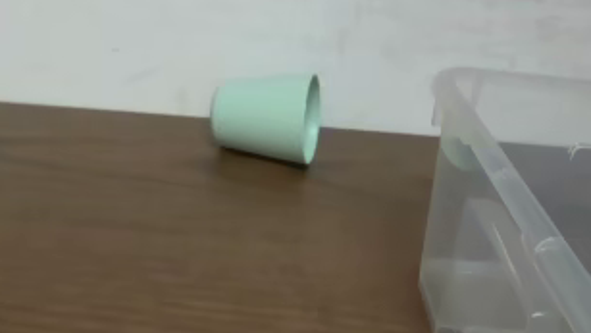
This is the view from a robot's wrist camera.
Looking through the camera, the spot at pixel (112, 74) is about 58.3 centimetres away.
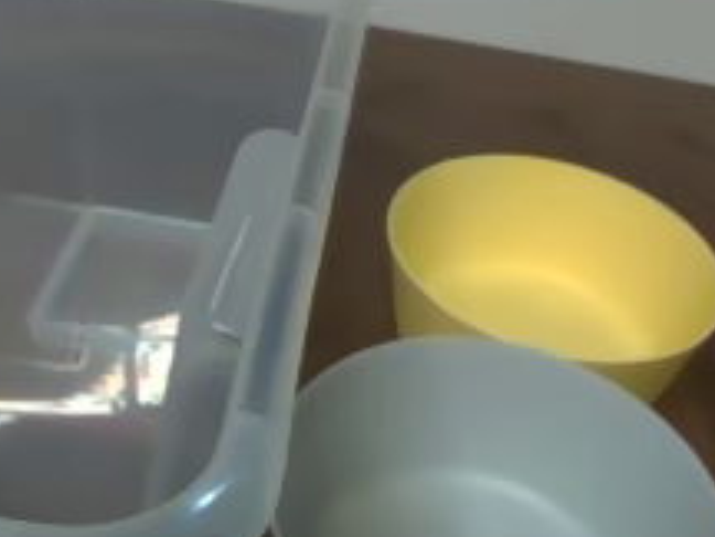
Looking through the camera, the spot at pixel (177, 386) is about 33.8 centimetres away.
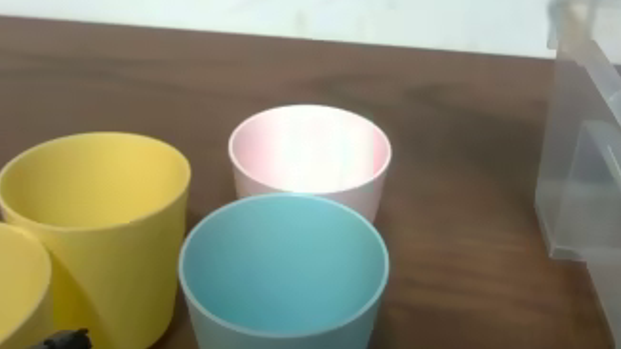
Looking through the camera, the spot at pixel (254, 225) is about 27.1 centimetres away.
